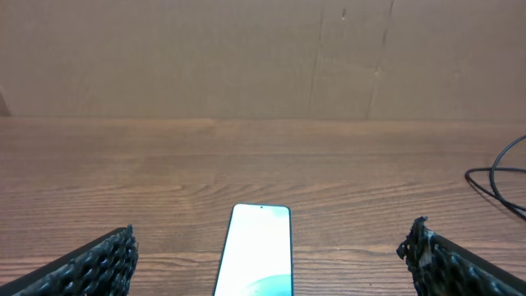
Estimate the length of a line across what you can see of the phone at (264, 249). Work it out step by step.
True size ≈ 7.4 cm
Edge pixels: (223, 249), (291, 249)
Apparent size = 291 - 223 = 68 px
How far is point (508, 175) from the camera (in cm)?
45.4
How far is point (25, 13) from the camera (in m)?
0.49
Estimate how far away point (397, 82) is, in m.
0.61
